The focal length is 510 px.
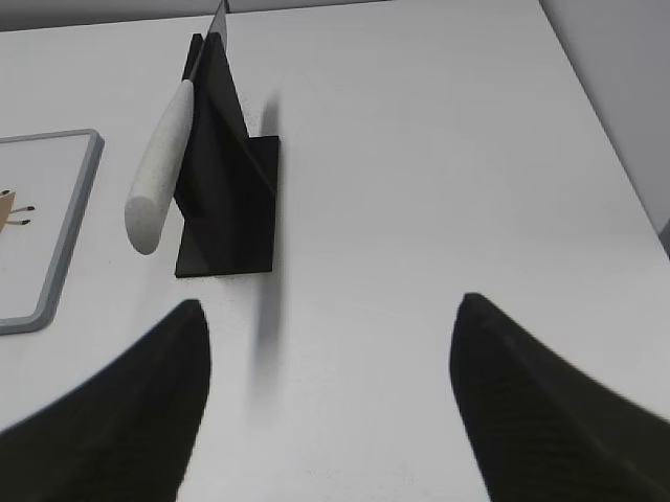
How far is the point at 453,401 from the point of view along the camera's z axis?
0.345 m

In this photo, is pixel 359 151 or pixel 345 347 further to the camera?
pixel 359 151

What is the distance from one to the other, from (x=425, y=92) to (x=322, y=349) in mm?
295

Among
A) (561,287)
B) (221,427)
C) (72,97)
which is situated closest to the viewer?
(221,427)

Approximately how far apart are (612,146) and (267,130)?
32.5 cm

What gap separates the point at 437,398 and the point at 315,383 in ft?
0.273

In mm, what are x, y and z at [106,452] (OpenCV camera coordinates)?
(-30, 29, 68)

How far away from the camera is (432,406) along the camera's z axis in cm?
34.4

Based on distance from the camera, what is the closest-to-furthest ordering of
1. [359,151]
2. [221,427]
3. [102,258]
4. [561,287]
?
[221,427] < [561,287] < [102,258] < [359,151]

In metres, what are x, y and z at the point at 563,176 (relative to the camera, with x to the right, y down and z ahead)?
(0.198, -0.049, 0.451)

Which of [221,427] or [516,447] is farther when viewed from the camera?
[221,427]

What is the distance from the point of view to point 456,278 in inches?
15.72

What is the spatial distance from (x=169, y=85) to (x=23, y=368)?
323 mm

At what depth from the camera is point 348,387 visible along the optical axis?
0.355 m

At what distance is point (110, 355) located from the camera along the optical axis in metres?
0.383

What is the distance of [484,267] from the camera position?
404 mm

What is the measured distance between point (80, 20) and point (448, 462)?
26.57 inches

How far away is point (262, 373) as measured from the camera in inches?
14.40

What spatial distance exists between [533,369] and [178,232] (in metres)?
0.402

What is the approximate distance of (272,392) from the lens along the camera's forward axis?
1.172 ft

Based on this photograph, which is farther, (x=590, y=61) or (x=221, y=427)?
(x=590, y=61)

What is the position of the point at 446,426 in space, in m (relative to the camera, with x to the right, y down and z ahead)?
(0.071, 0.127, 0.336)

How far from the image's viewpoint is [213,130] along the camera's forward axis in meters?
0.377
